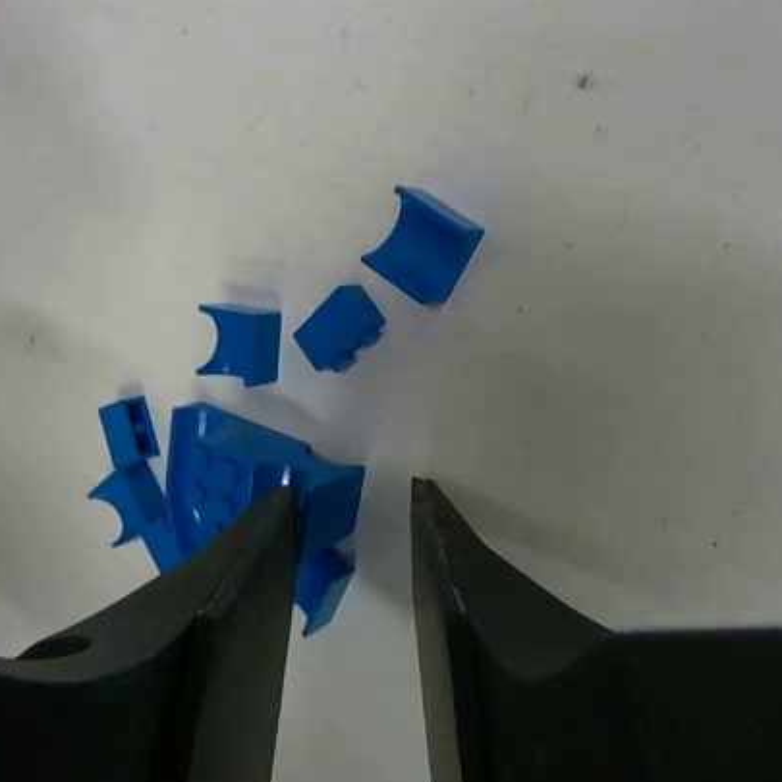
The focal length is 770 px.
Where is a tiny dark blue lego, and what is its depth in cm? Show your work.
Pixel: (425, 253)
Edge pixels: (398, 286), (444, 205)
Size in the image = √((444 - 398)² + (286 - 205)²) = 93 px
Physical size ≈ 1.7 cm
Distance = focal length · physical size / size in the image = 770 · 1.7 / 93 = 14.1 cm
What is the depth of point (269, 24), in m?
0.156
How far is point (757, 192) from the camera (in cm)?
11.3
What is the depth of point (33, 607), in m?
0.233
